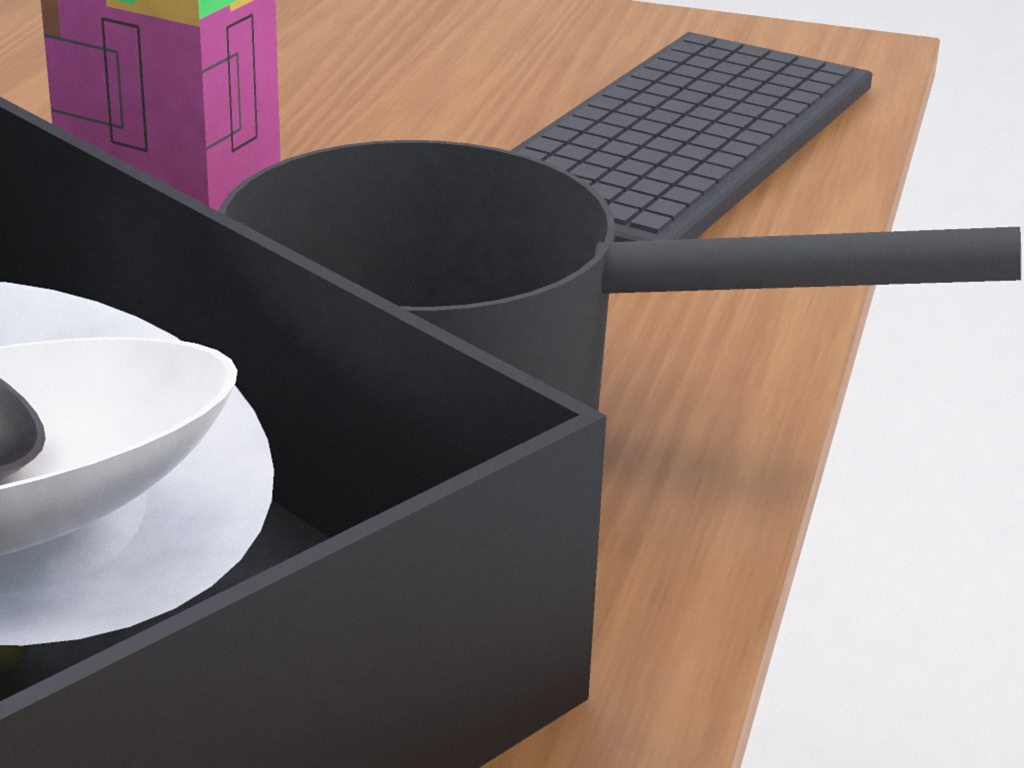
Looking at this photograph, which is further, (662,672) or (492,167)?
(492,167)

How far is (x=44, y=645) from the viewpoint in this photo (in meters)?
0.721

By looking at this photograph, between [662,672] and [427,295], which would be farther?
[427,295]

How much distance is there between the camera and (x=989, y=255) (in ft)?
2.526

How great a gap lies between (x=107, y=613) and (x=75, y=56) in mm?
410

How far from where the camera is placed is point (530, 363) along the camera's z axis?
79.3cm

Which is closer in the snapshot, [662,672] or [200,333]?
[662,672]

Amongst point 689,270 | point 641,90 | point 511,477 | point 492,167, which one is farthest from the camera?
point 641,90

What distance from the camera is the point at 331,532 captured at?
785 millimetres

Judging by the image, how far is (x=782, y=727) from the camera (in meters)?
2.041

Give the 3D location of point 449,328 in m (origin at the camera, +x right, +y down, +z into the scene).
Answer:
(-0.025, -0.022, 0.768)

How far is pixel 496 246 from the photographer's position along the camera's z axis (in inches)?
36.34

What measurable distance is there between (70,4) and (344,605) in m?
0.467

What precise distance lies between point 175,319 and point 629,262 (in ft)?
0.627

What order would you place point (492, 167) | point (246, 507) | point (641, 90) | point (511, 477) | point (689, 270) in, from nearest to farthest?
point (511, 477), point (246, 507), point (689, 270), point (492, 167), point (641, 90)

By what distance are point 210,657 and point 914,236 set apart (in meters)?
0.362

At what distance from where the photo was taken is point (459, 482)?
0.611 meters

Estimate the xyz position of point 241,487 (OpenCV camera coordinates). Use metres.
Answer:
(-0.097, 0.037, 0.701)

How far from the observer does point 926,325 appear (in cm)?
282.9

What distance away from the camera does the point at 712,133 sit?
3.703ft

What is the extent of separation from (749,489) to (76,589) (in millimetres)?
305

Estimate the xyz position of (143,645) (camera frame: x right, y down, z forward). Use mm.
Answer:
(-101, 72, 535)

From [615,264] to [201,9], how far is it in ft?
0.813
